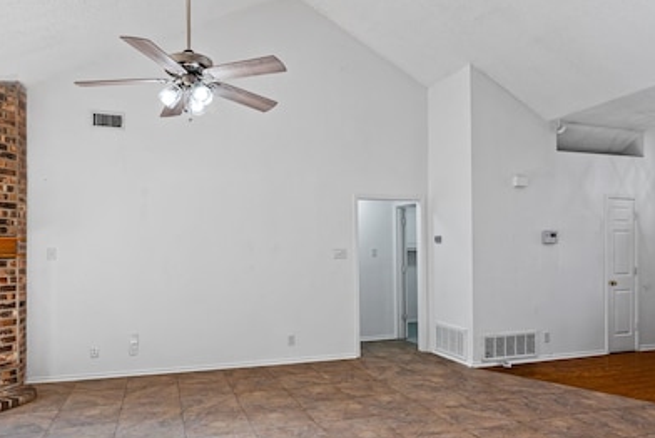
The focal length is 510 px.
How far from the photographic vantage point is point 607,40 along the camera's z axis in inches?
188

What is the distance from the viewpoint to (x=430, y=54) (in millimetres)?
6090

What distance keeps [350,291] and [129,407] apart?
2.85 meters

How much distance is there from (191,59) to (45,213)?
10.7ft

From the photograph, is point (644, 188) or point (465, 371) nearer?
point (465, 371)

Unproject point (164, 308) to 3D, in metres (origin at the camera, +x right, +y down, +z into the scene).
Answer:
(-1.77, 0.98, 5.42)

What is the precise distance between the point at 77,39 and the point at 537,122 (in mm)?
5020

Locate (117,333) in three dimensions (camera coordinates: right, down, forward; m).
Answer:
(-2.21, 1.21, 5.24)

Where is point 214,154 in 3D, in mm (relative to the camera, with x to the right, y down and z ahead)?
(-1260, -701, 5702)

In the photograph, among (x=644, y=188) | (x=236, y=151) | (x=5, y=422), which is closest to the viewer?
(x=5, y=422)

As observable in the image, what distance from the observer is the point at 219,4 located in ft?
17.9

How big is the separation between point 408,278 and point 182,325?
353 centimetres

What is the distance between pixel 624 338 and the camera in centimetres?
659

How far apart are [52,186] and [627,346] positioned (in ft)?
23.4

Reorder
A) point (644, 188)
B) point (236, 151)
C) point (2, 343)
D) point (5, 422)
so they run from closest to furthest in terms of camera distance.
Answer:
point (5, 422), point (2, 343), point (236, 151), point (644, 188)

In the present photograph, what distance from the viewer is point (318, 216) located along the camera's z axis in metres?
6.09

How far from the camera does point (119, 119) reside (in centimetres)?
539

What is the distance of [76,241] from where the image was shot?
5170 millimetres

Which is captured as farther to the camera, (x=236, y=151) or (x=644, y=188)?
(x=644, y=188)

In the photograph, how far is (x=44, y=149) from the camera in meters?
5.13

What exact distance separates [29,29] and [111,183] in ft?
5.55

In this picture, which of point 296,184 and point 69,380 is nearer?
point 69,380

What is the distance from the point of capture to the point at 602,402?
4.41m
